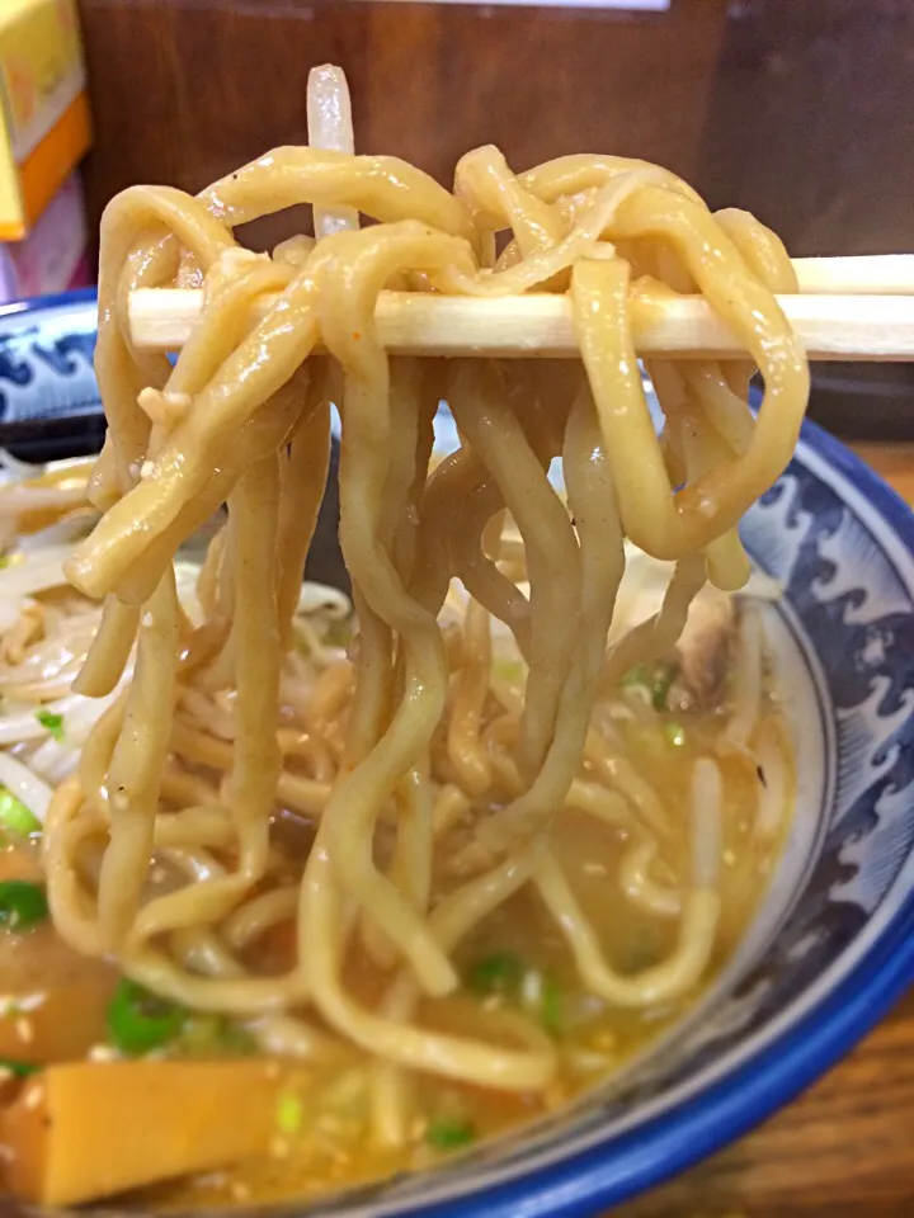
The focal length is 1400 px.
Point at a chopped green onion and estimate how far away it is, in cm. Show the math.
Location: (142, 1019)
Endpoints: (108, 1006), (179, 1033)
Size in pixels = √((179 - 108)² + (1033 - 1006)²) = 76 px
Physical size ≈ 1.1 cm
Depth = focal length · physical size / size in pixels = 1400 · 1.1 / 76 = 20.3 cm
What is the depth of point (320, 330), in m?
0.165
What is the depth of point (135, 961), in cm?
20.7
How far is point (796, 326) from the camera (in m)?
0.166
